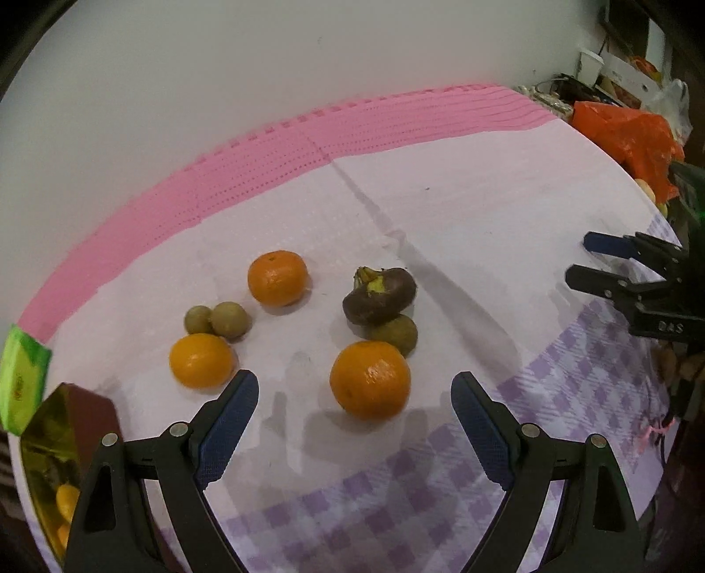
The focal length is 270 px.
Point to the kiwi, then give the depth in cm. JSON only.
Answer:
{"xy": [397, 334], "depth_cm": 14.1}

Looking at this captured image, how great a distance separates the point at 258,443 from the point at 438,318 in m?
0.130

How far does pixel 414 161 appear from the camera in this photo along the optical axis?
9.19 inches

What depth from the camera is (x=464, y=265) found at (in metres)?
0.172

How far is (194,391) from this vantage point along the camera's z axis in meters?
0.148

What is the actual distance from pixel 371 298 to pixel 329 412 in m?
0.067

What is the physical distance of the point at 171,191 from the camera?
267mm

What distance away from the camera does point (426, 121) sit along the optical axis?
259mm

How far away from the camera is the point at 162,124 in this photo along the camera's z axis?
0.770 feet

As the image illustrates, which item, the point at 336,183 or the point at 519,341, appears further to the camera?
the point at 336,183

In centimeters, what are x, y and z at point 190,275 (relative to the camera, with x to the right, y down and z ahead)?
(-13.5, -2.0, 19.5)

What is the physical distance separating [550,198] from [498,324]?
0.156 metres

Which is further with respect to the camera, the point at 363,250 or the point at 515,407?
the point at 363,250

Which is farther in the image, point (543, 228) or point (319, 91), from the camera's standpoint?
point (319, 91)

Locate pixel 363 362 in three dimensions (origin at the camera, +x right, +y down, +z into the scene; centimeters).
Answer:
(0.5, 2.9, 12.2)

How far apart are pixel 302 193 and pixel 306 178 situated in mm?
23

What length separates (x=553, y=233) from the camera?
17.8cm

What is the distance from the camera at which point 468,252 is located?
0.579ft
